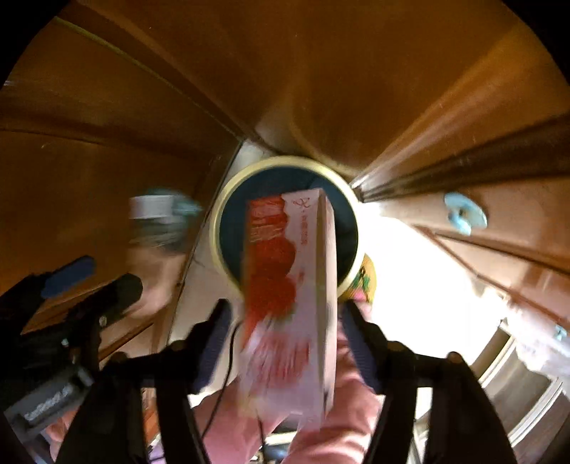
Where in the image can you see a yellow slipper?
(365, 282)

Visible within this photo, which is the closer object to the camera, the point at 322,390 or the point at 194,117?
the point at 322,390

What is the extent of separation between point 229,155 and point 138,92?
31.5 cm

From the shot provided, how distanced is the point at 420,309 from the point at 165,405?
0.641m

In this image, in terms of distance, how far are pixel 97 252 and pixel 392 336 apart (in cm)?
70.4

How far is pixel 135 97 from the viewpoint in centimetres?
16.1

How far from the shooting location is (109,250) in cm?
25.2

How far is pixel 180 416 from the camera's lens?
0.138ft

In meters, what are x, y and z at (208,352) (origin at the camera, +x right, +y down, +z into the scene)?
(-0.031, 0.044, 0.078)

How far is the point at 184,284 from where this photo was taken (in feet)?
1.897

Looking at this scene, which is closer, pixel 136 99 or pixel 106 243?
pixel 136 99

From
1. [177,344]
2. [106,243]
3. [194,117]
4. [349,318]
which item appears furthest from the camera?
[194,117]

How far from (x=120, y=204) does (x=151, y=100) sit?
148 mm

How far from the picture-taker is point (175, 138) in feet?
0.914

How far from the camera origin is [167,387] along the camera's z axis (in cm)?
5.2

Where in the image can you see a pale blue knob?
(463, 214)

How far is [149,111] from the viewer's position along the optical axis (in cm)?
19.6

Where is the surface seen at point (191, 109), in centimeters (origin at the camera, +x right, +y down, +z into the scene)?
(-14.4, -20.6, 26.4)

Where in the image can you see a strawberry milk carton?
(289, 286)

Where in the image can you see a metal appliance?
(517,393)

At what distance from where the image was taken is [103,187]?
0.637 ft
